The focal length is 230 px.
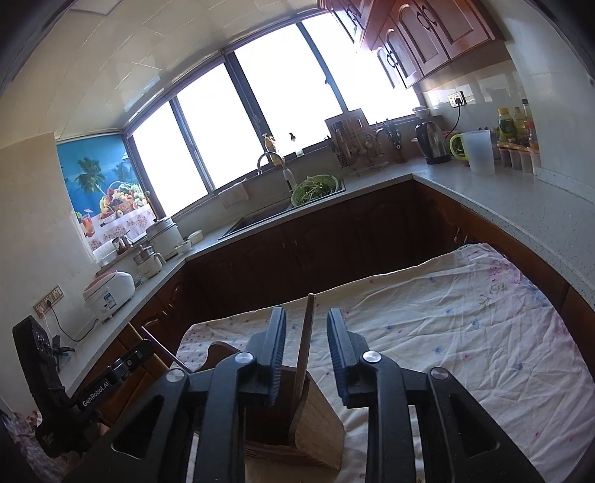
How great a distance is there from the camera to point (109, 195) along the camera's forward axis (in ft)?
4.70

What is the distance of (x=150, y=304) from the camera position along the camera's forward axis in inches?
39.32

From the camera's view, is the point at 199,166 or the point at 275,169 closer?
the point at 275,169

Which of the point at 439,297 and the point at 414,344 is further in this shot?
the point at 439,297

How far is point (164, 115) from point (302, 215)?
5.942 feet

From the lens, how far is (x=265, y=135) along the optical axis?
1.49m

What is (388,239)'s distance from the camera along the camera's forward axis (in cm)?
114.2

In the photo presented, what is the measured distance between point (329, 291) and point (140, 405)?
426 mm

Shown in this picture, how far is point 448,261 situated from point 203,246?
1.33 meters

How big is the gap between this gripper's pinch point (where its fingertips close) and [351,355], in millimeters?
51

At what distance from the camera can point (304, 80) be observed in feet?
4.63

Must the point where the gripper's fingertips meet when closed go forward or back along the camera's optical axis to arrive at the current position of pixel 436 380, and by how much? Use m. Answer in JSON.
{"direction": "back", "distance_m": 0.068}

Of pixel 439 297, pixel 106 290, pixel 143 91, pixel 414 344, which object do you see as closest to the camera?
pixel 414 344

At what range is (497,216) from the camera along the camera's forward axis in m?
0.38

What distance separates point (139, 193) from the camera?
1.80 metres

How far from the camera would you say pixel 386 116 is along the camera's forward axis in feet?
4.70

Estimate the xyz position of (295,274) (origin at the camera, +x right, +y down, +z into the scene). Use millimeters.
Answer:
(-38, 113, 1308)

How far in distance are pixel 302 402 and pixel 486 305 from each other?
32.2 cm

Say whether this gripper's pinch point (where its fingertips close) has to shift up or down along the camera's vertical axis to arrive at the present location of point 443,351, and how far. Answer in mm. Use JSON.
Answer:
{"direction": "down", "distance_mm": 100}

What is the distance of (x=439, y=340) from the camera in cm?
27.7

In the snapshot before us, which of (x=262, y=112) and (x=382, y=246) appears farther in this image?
(x=262, y=112)

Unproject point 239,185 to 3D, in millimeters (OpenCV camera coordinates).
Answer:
(-481, -527, 1648)

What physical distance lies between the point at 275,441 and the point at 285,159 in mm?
1678

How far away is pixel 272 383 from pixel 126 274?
4.538 ft

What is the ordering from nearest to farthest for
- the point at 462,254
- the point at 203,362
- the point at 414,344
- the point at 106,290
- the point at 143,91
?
the point at 414,344
the point at 462,254
the point at 203,362
the point at 106,290
the point at 143,91

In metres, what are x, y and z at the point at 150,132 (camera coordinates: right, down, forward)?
(-1.531, -1.236, 1.684)

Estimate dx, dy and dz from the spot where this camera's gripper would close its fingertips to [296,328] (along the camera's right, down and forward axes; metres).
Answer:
(-0.013, 0.109, 0.305)
